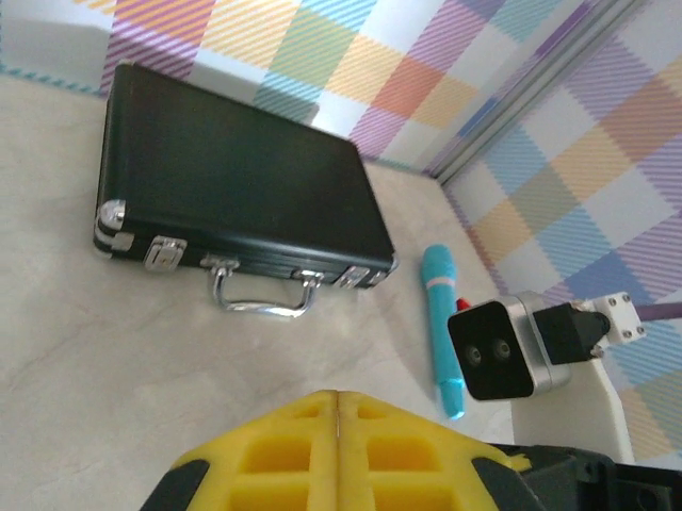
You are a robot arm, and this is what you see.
I need the length of the black case.
[1] 985 mm
[2] 536 mm
[3] 291 mm
[4] 1810 mm
3
how far away is the black case from the camera in this shot
[1] 827 mm
[2] 378 mm
2
What's the length of the vector from the teal pen @ column 439, row 272 to the black case @ column 211, row 180?
[1] 319 mm
[2] 636 mm
1
